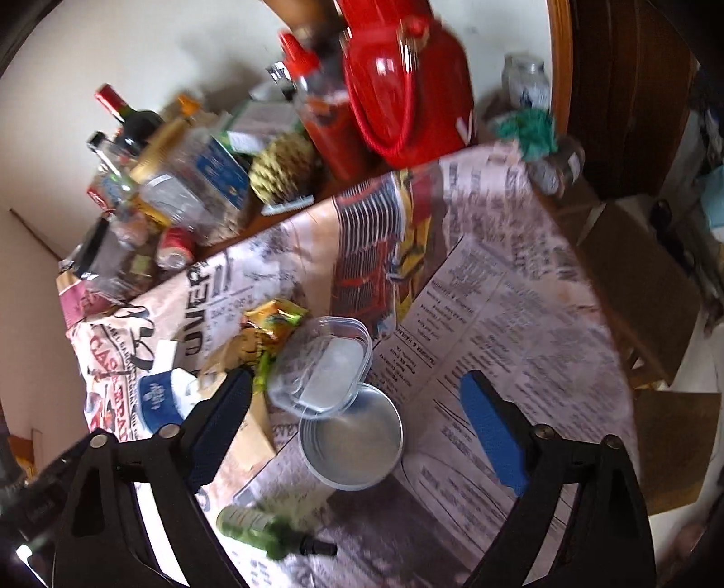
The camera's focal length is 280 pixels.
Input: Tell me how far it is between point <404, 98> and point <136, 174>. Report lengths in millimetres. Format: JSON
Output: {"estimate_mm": 275}
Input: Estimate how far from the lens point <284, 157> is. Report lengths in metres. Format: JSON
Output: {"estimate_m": 0.252}
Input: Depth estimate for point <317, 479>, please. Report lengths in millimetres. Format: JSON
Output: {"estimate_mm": 172}
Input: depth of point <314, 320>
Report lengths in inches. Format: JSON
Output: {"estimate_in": 8.5}
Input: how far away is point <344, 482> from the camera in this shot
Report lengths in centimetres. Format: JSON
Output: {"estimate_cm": 15.2}
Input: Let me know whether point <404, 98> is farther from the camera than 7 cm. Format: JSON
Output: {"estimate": true}
